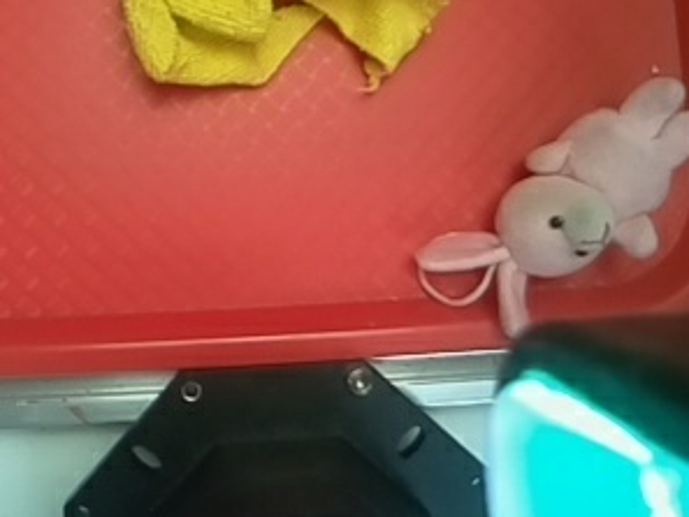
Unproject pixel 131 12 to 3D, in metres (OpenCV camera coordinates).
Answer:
(-0.071, -0.083, 0.247)

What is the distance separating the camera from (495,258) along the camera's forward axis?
308 mm

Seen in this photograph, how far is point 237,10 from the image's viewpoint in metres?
0.26

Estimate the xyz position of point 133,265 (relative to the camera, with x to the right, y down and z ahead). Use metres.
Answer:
(-0.082, 0.004, 0.296)

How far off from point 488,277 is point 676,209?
0.281 feet

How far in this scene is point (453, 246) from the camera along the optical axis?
0.31 m

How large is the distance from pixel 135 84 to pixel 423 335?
14.9cm

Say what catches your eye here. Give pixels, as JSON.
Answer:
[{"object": "pink bunny", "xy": [588, 193]}]

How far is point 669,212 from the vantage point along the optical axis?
0.33m

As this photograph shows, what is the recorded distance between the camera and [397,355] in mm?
309

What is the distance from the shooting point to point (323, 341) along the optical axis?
0.972ft

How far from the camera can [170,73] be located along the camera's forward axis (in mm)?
272

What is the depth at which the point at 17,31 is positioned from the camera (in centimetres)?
28.3

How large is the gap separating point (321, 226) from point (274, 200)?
2.1 cm

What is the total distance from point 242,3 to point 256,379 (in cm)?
13.8
